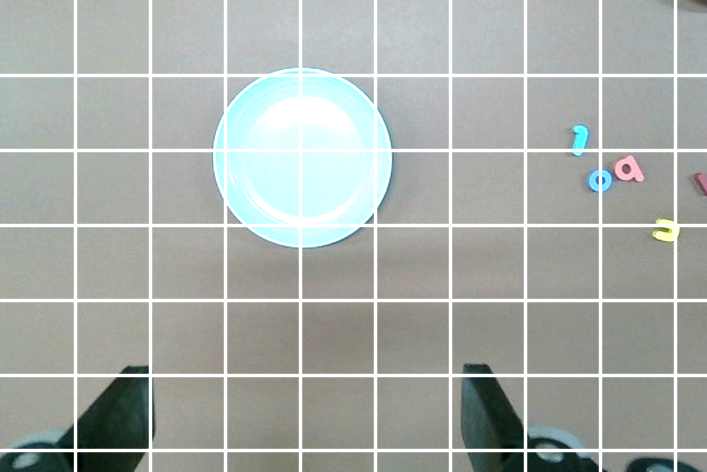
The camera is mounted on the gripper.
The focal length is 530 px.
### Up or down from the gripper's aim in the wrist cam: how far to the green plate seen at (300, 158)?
Nudge it 4.6 centimeters up.

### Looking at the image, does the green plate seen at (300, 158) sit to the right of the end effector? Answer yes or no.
No.

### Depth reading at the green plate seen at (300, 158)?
Roughly 59.7 centimeters from the viewpoint.

